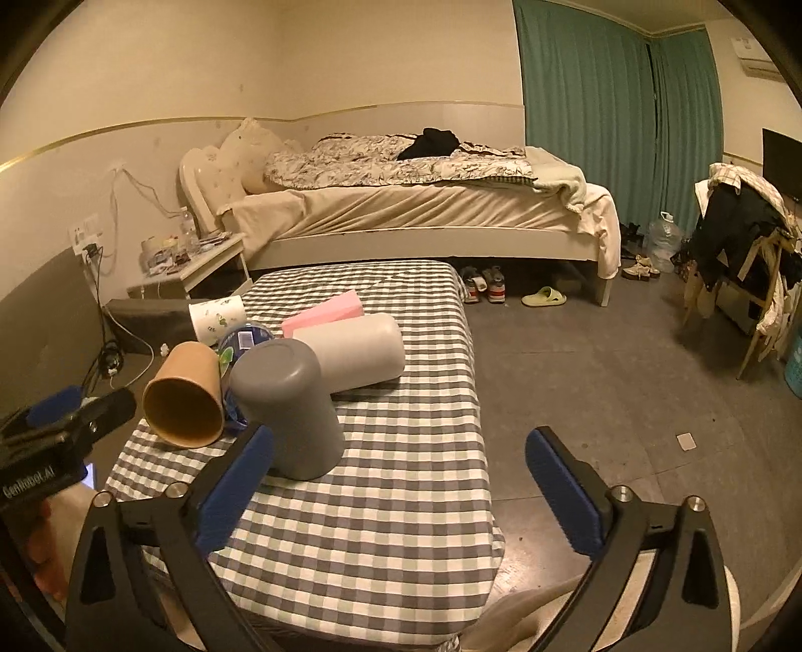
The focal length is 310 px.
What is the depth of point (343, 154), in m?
1.63
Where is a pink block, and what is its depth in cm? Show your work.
Position in the image: (344, 306)
Edges: (281, 325), (360, 301)
Apparent size = √((360 - 281)² + (325 - 301)²) = 83 px
Physical size ≈ 9.4 cm
Distance = focal length × physical size / apparent size = 310 × 9.4 / 83 = 35.1 cm
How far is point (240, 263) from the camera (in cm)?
128.5
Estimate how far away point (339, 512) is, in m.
0.20
